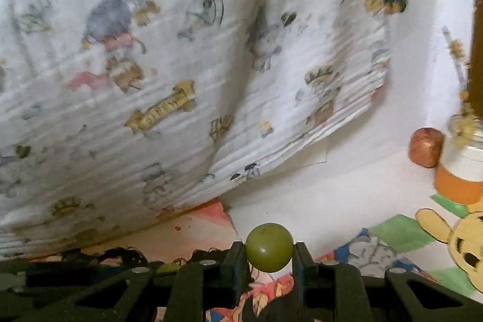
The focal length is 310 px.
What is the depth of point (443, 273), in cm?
27.8
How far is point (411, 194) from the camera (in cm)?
39.8
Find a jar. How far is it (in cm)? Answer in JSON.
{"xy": [465, 166], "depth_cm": 33.7}
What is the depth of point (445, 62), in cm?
41.6
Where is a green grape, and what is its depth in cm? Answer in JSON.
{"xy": [268, 245], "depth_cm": 14.0}
